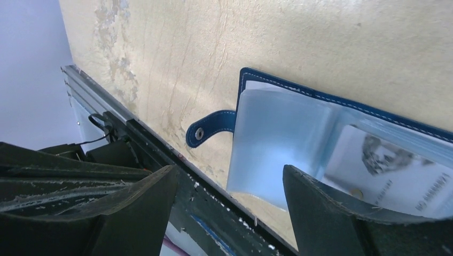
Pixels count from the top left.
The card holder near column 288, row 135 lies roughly 1.9 inches from the fingertips.
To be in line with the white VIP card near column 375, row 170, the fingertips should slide 3.3 inches to the right.
